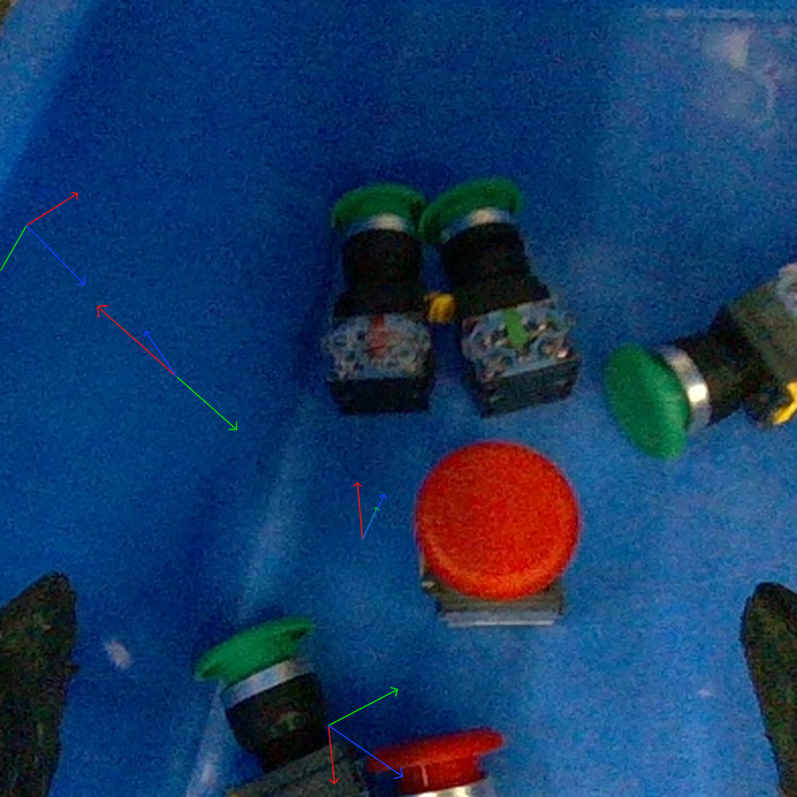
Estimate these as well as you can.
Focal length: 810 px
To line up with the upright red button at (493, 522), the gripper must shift right.
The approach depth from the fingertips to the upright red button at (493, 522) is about 8.3 cm.
